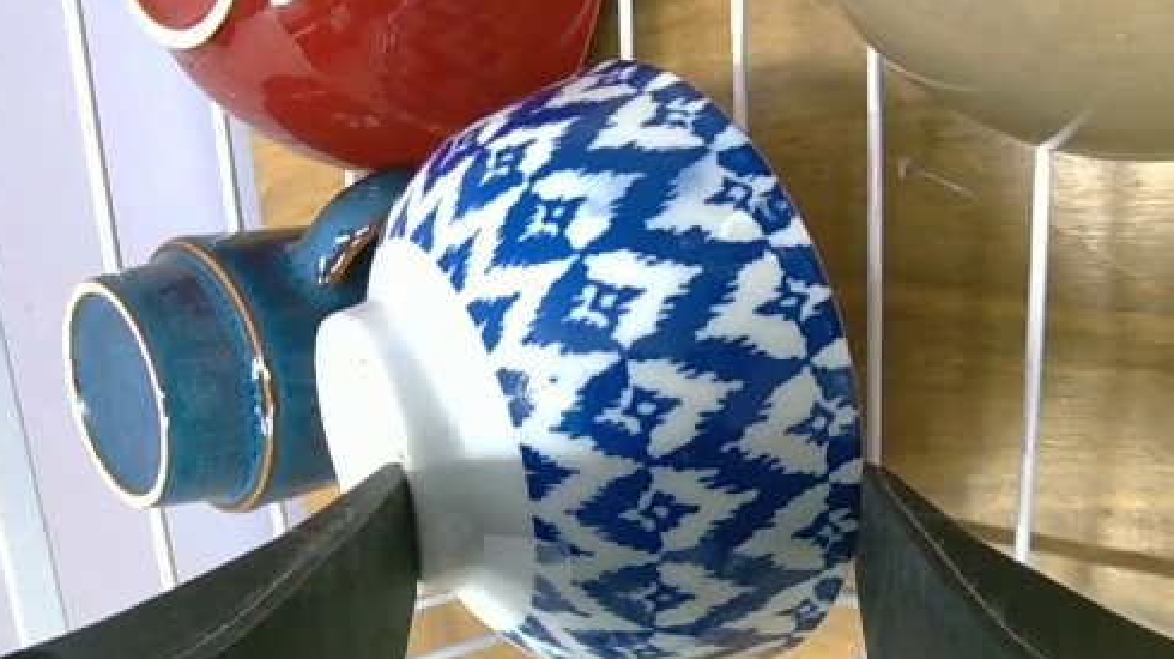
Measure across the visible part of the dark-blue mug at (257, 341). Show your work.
Real size ≈ 6.0 cm
Endpoints: (223, 235), (306, 490)
Size in the image = √((306 - 223)² + (490 - 235)²) = 268 px
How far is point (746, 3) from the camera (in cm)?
20.4
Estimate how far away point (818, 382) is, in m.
0.128
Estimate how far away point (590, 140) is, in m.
0.132
